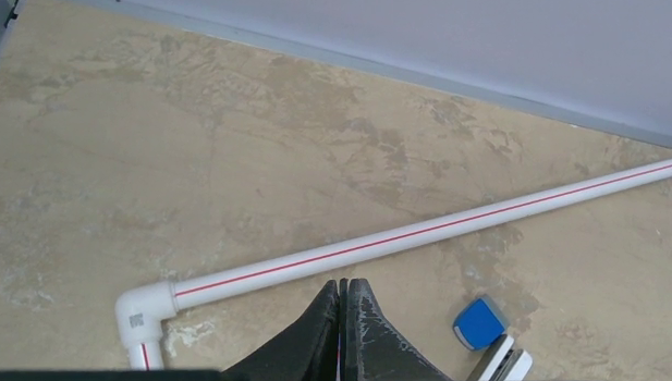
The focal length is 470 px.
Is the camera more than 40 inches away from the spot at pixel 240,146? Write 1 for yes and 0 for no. 0
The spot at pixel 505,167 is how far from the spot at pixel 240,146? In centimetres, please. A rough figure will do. Somewhere around 33 centimetres.
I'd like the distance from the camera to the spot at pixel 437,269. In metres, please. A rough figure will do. Approximately 0.51 metres.
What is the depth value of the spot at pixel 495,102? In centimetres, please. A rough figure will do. About 62 centimetres from the camera.
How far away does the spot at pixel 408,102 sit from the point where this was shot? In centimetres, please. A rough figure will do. Roughly 59 centimetres from the viewpoint.
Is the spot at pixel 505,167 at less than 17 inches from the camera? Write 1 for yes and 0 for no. 0
